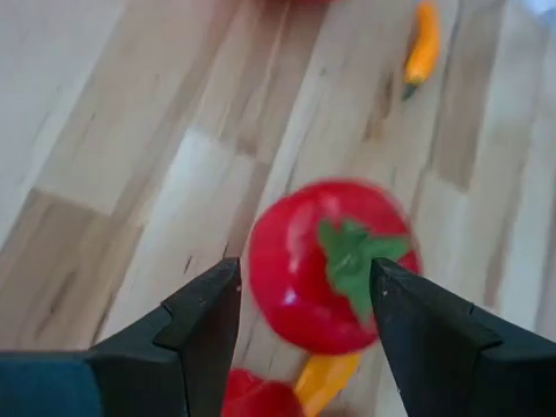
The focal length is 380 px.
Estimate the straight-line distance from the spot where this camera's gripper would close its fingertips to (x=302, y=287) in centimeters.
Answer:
1.9

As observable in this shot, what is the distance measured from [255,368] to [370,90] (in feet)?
0.517

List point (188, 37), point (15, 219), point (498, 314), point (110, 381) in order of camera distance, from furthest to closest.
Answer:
point (498, 314) > point (188, 37) > point (15, 219) > point (110, 381)

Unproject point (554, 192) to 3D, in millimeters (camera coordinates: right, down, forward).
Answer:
(206, -12, 278)

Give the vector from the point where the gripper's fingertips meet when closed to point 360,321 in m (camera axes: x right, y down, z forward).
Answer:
(0.018, 0.018, 0.016)

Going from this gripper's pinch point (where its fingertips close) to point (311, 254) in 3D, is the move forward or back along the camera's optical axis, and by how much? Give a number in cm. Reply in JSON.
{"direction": "forward", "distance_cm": 1.9}

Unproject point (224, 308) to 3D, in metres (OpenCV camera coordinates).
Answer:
(-0.012, 0.022, 0.082)

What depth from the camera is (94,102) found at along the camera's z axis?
150 millimetres

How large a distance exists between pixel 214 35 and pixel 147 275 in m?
0.113

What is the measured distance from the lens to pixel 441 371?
69mm

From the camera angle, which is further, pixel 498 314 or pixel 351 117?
pixel 498 314

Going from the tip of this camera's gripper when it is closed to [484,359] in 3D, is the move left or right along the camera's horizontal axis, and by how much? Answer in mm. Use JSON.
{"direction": "right", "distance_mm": 22}

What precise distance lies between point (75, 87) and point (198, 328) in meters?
0.126

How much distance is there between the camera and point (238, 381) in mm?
145

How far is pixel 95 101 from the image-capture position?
15.0 cm

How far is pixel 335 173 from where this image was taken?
196 mm

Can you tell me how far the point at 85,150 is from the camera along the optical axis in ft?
0.483

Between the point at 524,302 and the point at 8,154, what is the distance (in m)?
0.301

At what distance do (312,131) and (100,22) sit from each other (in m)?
0.106

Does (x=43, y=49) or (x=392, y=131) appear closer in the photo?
(x=43, y=49)

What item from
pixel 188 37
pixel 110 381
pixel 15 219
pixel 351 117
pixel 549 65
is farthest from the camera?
pixel 549 65

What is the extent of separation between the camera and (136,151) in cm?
15.5

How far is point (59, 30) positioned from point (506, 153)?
0.270 m

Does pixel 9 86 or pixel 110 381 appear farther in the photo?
pixel 9 86

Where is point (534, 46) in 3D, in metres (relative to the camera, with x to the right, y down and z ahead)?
(0.195, -0.123, 0.284)

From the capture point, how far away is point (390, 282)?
0.090 metres

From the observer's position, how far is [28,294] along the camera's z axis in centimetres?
13.5
